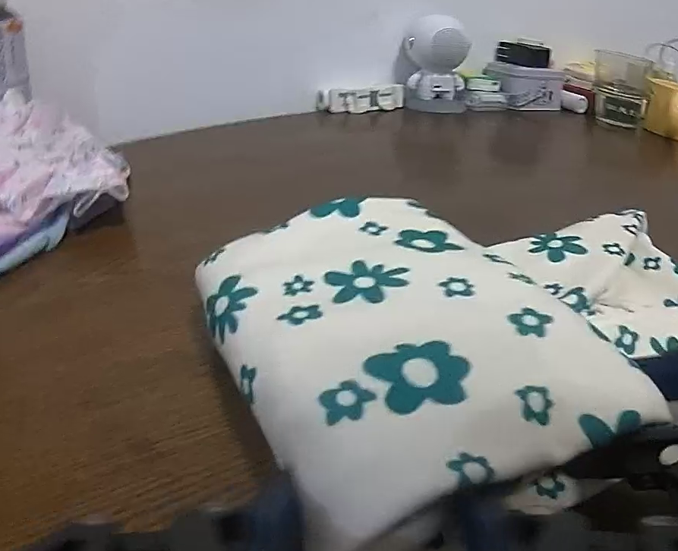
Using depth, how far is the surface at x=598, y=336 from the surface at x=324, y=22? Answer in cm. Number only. 61.7
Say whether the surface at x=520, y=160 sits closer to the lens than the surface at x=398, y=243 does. No.
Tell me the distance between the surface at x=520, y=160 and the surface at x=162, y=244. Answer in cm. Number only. 34.6
